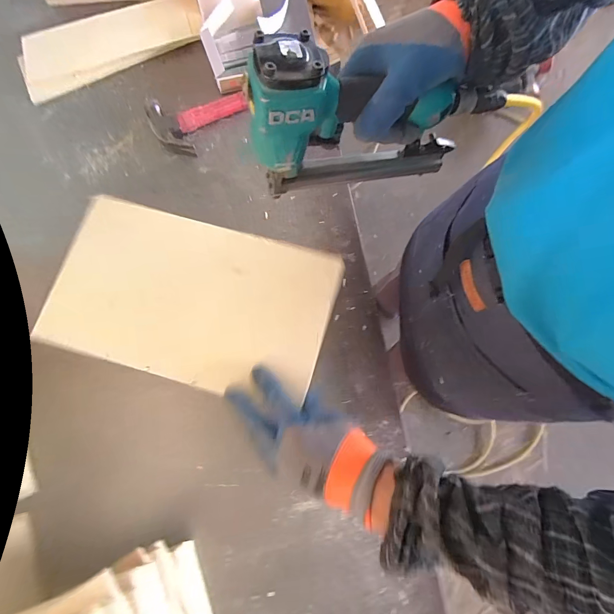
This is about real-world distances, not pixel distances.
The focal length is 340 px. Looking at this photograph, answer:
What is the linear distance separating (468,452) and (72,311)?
1.252 metres

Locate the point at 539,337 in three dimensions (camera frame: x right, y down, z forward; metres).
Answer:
(0.214, 0.028, 0.316)

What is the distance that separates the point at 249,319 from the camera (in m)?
0.435

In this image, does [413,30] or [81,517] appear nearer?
[413,30]

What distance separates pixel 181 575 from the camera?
17.30 inches

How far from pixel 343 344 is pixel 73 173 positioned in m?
0.577

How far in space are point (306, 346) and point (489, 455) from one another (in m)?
1.147

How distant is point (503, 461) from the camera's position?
4.006 ft

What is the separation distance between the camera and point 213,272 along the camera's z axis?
0.444 m

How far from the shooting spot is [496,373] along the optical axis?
17.59 inches

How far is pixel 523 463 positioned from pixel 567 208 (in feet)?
4.224

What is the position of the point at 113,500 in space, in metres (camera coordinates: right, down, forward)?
(-0.282, 0.281, 0.499)

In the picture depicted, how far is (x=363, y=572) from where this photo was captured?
1.561ft

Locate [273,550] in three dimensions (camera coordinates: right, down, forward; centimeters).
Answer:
(-4.7, 33.9, 47.8)

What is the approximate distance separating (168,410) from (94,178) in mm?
437

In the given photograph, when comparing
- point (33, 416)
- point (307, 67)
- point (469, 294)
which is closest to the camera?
point (307, 67)

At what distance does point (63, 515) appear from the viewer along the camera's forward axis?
49.9 centimetres

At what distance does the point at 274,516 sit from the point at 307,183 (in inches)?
17.72

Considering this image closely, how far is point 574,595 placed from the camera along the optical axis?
0.811 feet

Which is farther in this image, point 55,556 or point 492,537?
point 55,556

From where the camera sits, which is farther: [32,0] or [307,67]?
[32,0]

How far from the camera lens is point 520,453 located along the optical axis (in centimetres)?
122.2

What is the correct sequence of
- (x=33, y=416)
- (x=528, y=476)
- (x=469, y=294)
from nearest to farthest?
(x=469, y=294)
(x=33, y=416)
(x=528, y=476)
